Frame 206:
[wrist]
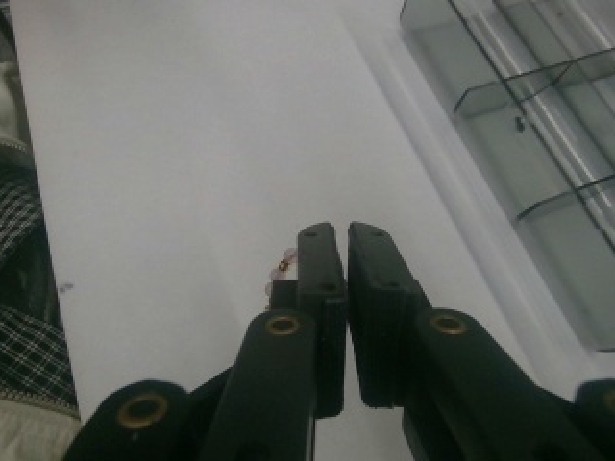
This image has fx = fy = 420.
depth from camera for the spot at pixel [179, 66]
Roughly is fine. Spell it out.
two hundred five millimetres

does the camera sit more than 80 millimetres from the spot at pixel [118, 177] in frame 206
yes

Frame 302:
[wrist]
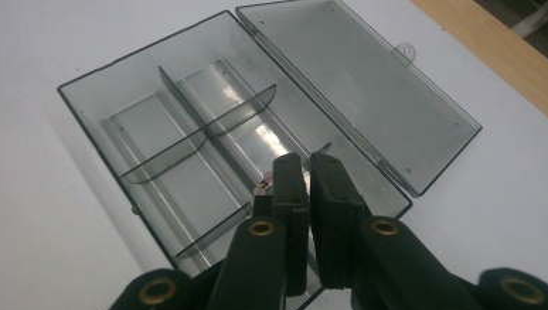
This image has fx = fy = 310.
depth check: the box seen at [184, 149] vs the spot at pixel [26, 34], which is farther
the spot at pixel [26, 34]

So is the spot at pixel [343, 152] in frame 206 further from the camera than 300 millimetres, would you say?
no

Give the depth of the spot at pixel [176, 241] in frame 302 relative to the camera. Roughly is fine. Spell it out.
one hundred ninety-three millimetres

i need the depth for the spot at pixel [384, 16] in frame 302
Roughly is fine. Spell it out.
three hundred five millimetres

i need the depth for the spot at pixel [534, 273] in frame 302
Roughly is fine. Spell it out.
two hundred twelve millimetres

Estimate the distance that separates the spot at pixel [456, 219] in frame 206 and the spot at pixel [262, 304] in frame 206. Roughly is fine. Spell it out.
ninety-six millimetres

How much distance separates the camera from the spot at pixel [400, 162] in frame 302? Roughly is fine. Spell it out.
two hundred thirty-six millimetres

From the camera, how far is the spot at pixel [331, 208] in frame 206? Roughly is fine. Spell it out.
one hundred eighty-seven millimetres

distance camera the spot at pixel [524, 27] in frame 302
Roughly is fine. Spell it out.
one thousand one hundred sixty-six millimetres

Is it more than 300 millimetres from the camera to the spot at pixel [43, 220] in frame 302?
no

